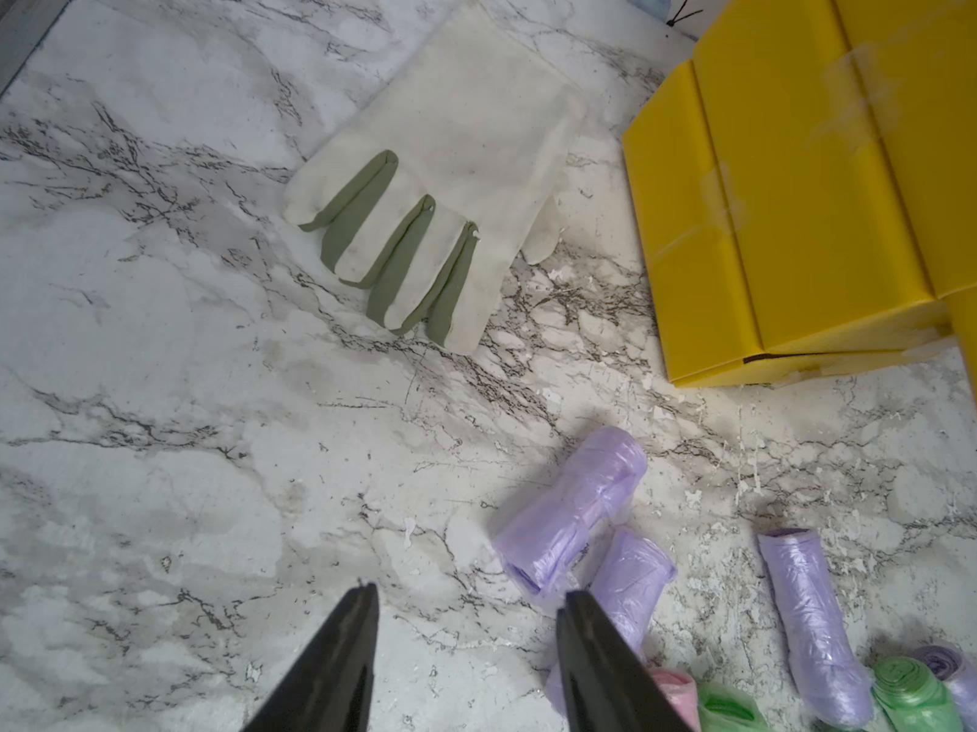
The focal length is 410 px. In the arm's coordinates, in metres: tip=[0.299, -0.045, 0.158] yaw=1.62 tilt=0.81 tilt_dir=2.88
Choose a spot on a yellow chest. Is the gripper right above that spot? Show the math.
Yellow chest: at (792, 210)
Where the gripper would land: (386, 547)
Error right in the picture ≈ 0.191 m
Error up in the picture ≈ 0.162 m
Picture right, in the arm's axes = (cos(yaw), sin(yaw)) = (cos(1.62), sin(1.62)) = (-0.049, 0.999)
Picture up, in the arm's axes = (-sin(yaw), cos(yaw)) = (-0.999, -0.049)
Move = error right × picture right + error up × picture up = 0.191 × (-0.049, 0.999) + 0.162 × (-0.999, -0.049) = (-0.171, 0.183) m
New position = tip + move = (0.299, -0.045) + (-0.171, 0.183) = (0.128, 0.138) m
Length of the move = √((-0.171)² + 0.183²) = 0.250 m
Lined up (within 0.02 m)? 0.250 ≥ 0.02, so no
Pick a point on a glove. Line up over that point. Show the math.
Glove: at (463, 146)
Where the gripper would land: (386, 547)
Error right in the picture ≈ 0.039 m
Error up in the picture ≈ 0.251 m
Picture right, in the arm's axes = (cos(yaw), sin(yaw)) = (cos(1.62), sin(1.62)) = (-0.049, 0.999)
Picture up, in the arm's axes = (-sin(yaw), cos(yaw)) = (-0.999, -0.049)
Move = error right × picture right + error up × picture up = 0.039 × (-0.049, 0.999) + 0.251 × (-0.999, -0.049) = (-0.253, 0.027) m
New position = tip + move = (0.299, -0.045) + (-0.253, 0.027) = (0.046, -0.018) m
Length of the move = √((-0.253)² + 0.027²) = 0.254 m
Lined up before moving (within 0.02 m)? 0.254 ≥ 0.02, so no
